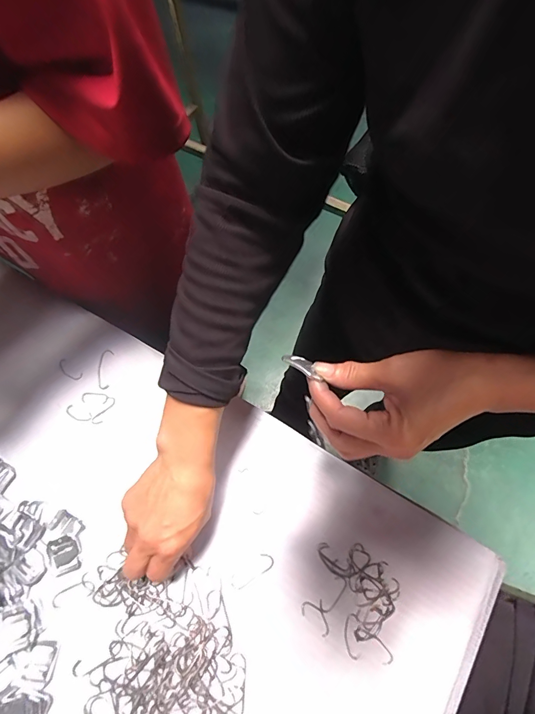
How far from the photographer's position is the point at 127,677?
1.078 feet

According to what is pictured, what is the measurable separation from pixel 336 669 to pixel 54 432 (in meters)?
0.365

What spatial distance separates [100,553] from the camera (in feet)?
1.213

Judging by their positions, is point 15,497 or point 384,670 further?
point 15,497

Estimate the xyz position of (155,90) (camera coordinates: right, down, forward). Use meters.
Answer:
(-0.078, -0.186, 0.264)

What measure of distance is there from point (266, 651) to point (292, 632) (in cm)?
2.7

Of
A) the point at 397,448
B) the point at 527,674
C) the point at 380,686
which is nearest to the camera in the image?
the point at 397,448

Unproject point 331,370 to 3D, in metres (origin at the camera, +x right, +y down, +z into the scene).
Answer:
(0.046, 0.010, 0.274)

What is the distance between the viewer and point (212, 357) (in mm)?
296

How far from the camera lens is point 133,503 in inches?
12.62

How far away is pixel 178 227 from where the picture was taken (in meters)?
0.504

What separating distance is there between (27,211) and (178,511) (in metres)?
0.305

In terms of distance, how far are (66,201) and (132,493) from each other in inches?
10.98

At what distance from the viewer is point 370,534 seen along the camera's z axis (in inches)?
14.37

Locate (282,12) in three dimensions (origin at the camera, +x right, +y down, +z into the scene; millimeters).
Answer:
(8, -174, 190)

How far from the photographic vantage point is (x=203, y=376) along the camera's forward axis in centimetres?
29.8

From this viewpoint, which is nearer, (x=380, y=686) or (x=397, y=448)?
(x=397, y=448)

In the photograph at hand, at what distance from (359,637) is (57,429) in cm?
37.2

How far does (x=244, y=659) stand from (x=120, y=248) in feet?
1.407

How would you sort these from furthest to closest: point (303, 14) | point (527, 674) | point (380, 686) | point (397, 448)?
point (527, 674) → point (380, 686) → point (397, 448) → point (303, 14)

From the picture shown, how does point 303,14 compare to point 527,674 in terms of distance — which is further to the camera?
point 527,674

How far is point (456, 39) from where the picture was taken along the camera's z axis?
16.5 centimetres

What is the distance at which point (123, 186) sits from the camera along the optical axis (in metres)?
0.389
